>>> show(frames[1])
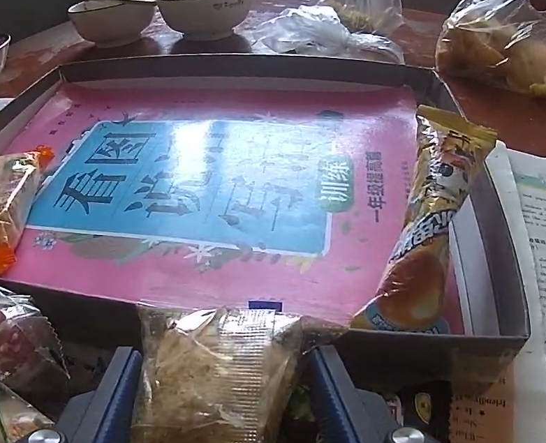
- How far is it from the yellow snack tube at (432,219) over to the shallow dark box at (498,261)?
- Around 39mm, point to point.
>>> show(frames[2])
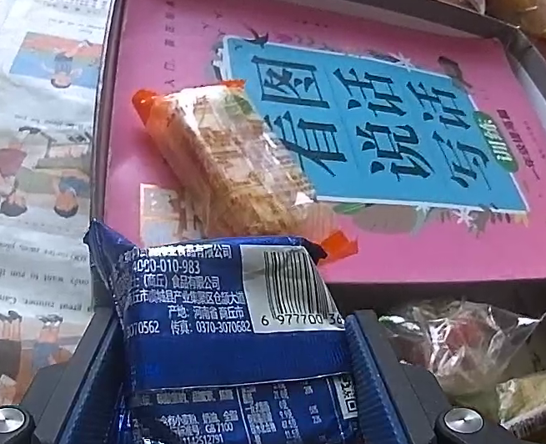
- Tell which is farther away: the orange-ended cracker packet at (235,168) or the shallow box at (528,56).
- Farther: the shallow box
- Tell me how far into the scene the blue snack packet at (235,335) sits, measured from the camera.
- Maybe 105mm.
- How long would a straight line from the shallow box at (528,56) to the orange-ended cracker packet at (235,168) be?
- The distance is about 291mm.
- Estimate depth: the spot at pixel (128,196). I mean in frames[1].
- Roughly 220mm.
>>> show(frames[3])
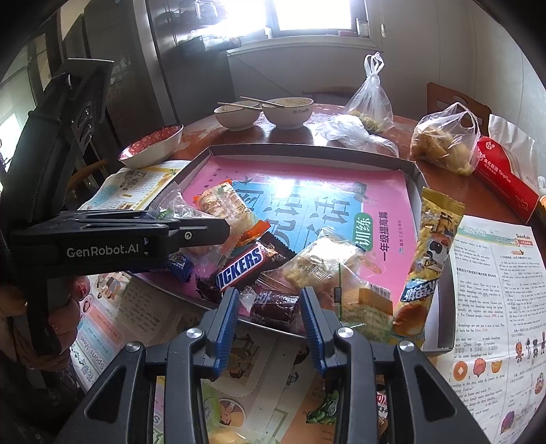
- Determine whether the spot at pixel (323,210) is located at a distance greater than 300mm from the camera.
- No
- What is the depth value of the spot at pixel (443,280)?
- Looks like 121mm.
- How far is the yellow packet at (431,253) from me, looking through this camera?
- That's 104mm.
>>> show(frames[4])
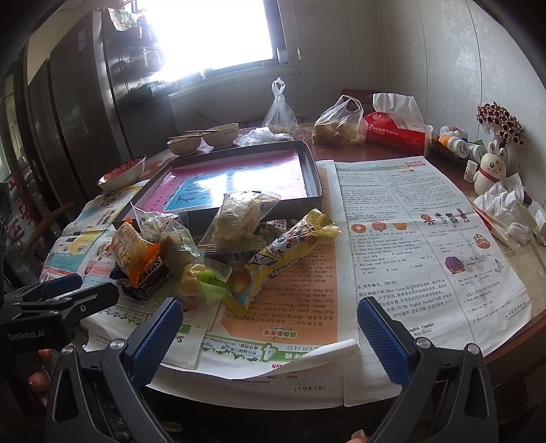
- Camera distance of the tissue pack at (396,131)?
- The tissue pack at (396,131) sits about 391mm away.
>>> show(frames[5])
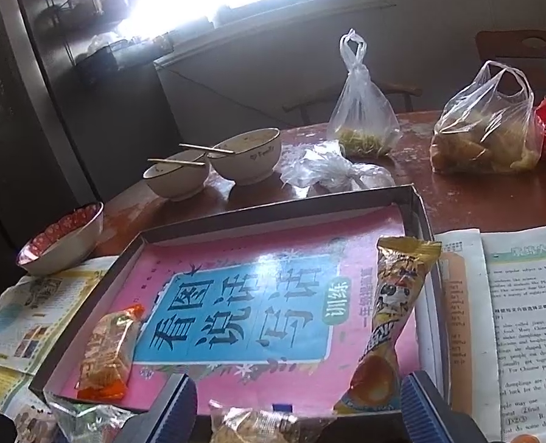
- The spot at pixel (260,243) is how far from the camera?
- 364mm from the camera.
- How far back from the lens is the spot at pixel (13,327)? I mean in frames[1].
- Roughly 113mm.
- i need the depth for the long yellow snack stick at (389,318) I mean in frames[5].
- About 179mm from the camera.
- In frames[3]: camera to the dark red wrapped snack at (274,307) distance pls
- Depth: 125mm.
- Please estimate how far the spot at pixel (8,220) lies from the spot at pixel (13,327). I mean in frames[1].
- Roughly 88mm.
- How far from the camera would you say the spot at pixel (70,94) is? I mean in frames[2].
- It's roughly 230mm from the lens.
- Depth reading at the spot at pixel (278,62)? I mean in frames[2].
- It's about 277mm away.
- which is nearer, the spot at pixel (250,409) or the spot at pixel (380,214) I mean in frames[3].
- Looks like the spot at pixel (250,409).
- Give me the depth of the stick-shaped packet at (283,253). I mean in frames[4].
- Roughly 166mm.
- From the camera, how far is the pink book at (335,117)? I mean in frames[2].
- The depth is 261mm.
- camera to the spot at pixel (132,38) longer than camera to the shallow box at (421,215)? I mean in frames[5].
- Yes
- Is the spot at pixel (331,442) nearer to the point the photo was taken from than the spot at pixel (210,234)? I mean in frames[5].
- Yes
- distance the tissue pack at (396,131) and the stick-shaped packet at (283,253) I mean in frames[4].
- Around 457mm, point to point.
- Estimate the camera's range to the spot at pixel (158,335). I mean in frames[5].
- Somewhere near 291mm.
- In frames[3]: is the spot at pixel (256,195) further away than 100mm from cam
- Yes
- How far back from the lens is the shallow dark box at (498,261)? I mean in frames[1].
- Depth: 155mm.
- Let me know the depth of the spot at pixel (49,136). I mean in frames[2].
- That's 211mm.
